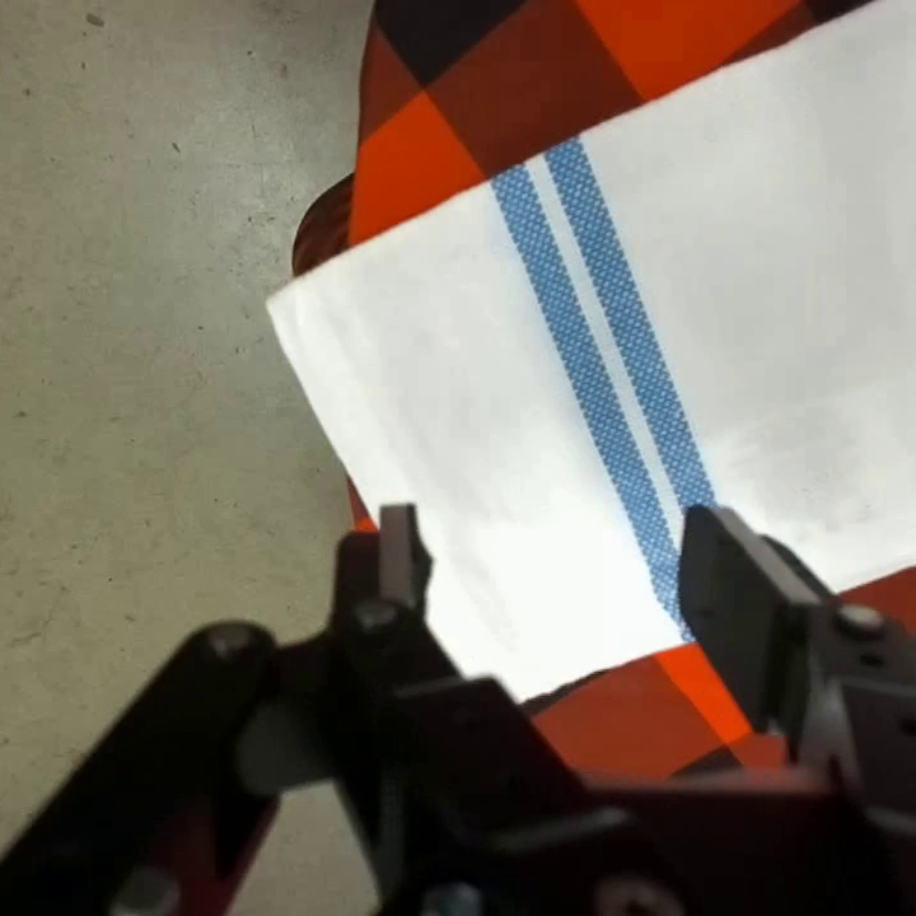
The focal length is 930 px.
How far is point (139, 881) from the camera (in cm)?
8.2
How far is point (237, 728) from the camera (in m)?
0.102
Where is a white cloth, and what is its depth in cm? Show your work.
Pixel: (811, 307)
Edges: (703, 80), (878, 575)
Size in pixels = √((878 - 703)² + (575 - 80)²) = 525 px
True size ≈ 14.3 cm
Distance from the camera = focal length · true size / size in pixels = 930 · 14.3 / 525 = 25.3 cm
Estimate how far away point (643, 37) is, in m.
0.232
